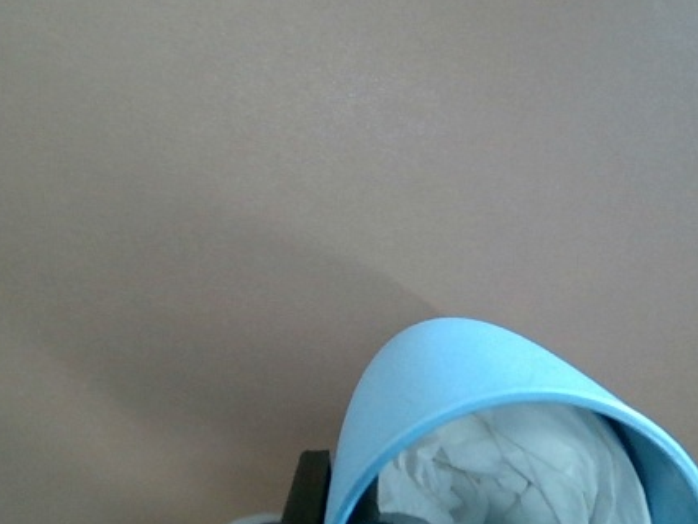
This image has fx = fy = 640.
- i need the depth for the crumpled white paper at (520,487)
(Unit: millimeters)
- Somewhere near 150 mm.
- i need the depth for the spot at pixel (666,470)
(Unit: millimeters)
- Somewhere near 138 mm.
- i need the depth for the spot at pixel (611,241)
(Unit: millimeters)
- Somewhere near 235 mm.
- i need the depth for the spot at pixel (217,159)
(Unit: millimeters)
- Somewhere near 237 mm.
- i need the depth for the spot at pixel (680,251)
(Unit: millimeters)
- Somewhere near 234 mm.
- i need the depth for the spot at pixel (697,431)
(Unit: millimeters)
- Somewhere near 236 mm.
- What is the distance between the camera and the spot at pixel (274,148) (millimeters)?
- Approximately 236 mm.
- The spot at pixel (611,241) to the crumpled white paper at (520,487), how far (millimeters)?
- approx 120 mm
